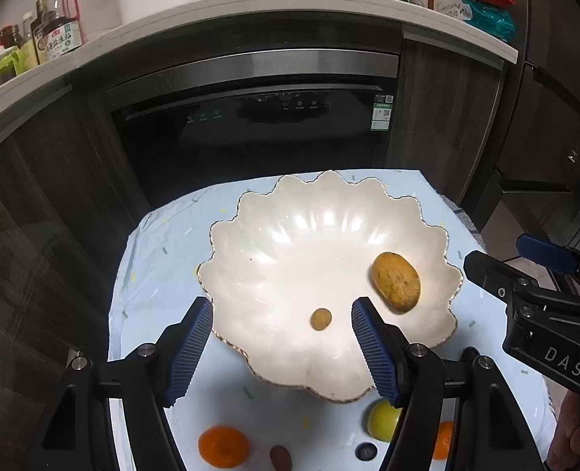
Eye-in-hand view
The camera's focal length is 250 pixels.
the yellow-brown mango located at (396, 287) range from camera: 254 mm
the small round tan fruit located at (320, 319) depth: 248 mm
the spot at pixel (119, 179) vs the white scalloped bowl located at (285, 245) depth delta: 140 mm
